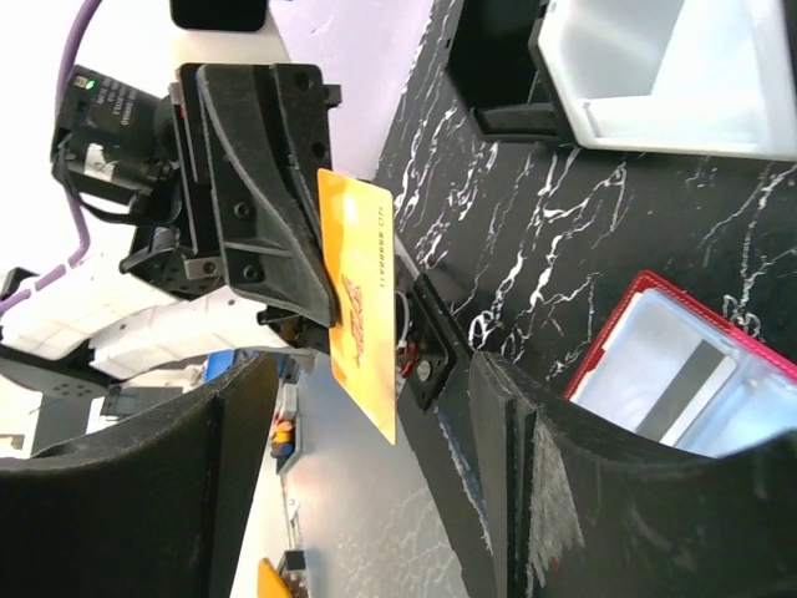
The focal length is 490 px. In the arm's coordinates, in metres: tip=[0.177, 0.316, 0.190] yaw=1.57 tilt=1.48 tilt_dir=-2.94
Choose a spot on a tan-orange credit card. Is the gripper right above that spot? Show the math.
Tan-orange credit card: pixel (355, 208)
Going straight down, the gripper lands at: (712, 409)
Gap right in the image ≈ 0.014 m, after correcting for the viewing angle (in raw pixels, the point is left of the landing spot)
Gap up in the image ≈ 0.042 m
Image right, in the arm's axes = (cos(yaw), sin(yaw)) = (cos(1.57), sin(1.57)) = (0.001, 1.000)
Image up, in the arm's axes = (-sin(yaw), cos(yaw)) = (-1.000, 0.001)
Move = gap right × image right + gap up × image up = 0.014 × (0.001, 1.000) + 0.042 × (-1.000, 0.001) = (-0.042, 0.014) m
Goal = tip + move = (0.177, 0.316) + (-0.042, 0.014) = (0.135, 0.330) m
Distance to move = √((-0.042)² + 0.014²) = 0.044 m
Lined up (within 0.02 m)? 0.044 ≥ 0.02, so no
